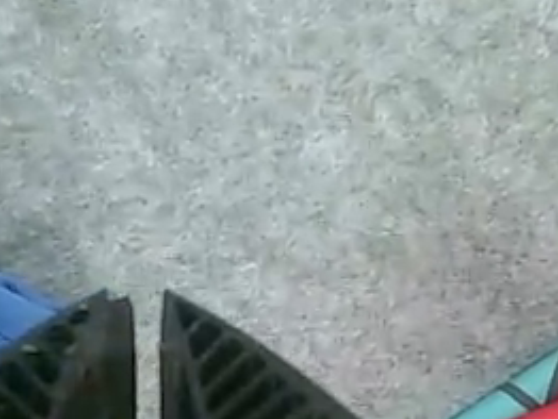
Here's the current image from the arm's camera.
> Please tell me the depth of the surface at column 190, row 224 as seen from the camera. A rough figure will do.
222mm
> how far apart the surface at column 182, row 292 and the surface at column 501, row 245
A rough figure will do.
78mm
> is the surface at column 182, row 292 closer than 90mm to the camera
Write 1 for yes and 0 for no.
0
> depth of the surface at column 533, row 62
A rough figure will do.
227mm
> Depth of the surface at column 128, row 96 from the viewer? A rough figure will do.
210mm
